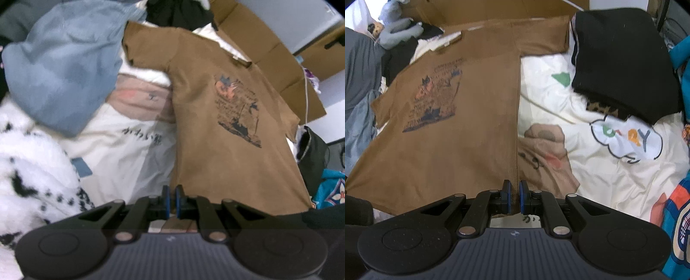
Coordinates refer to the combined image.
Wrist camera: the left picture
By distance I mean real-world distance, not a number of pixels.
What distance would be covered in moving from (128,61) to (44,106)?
0.817 ft

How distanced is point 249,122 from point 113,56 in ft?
1.47

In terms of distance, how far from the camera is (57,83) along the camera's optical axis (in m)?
0.26

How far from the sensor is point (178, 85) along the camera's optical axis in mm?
402

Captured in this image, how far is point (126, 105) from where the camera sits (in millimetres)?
341

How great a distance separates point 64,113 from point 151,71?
25.1cm

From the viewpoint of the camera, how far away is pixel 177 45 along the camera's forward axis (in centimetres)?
43.4

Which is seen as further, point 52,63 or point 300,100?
point 300,100

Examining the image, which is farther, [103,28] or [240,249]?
[103,28]

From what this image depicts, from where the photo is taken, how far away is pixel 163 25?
43.9 cm

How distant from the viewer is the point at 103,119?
0.31m

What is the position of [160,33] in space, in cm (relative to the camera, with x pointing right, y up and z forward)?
(-2.9, 38.6, 41.5)

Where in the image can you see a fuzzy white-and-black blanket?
(28,172)

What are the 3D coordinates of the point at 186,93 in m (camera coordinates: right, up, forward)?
(0.044, 0.152, 0.399)

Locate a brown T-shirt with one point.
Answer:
(226, 133)

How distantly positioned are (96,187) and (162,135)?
0.18m

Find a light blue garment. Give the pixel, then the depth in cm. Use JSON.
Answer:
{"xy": [65, 71], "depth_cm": 26.0}

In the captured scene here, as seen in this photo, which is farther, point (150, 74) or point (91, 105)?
point (150, 74)

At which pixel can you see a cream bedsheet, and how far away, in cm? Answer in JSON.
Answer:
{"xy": [128, 154], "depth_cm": 32.3}

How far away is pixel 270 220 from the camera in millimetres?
62

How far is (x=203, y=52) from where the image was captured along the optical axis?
480 millimetres
